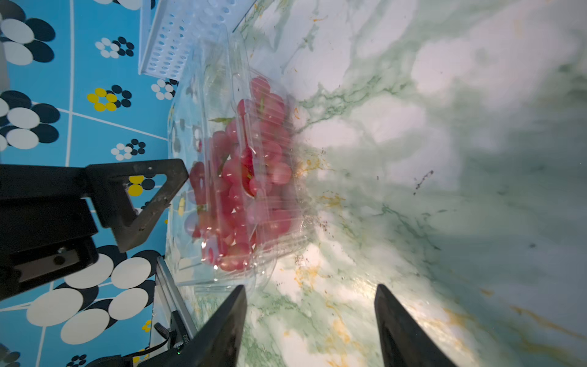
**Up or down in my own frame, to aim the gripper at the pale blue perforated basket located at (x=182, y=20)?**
You'd move up.

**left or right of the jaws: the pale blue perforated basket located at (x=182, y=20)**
I'm going with left.

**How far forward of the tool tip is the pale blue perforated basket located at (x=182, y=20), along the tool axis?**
That'd be 9.6 in.

